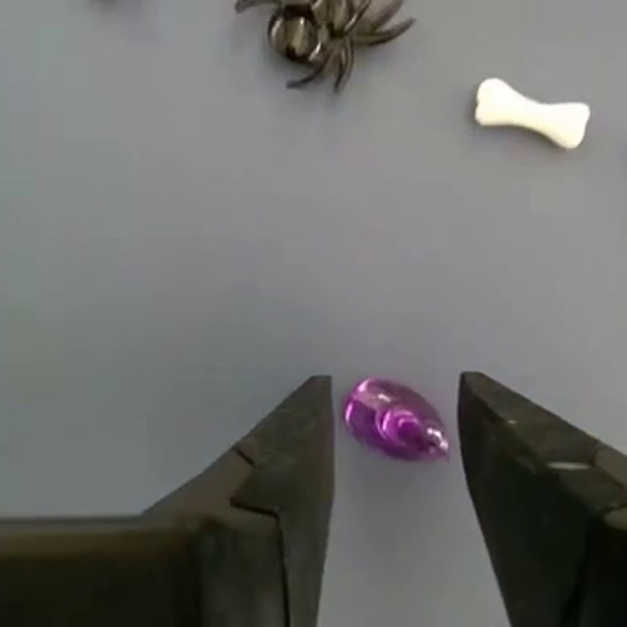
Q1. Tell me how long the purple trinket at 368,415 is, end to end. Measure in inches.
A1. 1

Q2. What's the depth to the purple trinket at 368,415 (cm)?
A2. 12

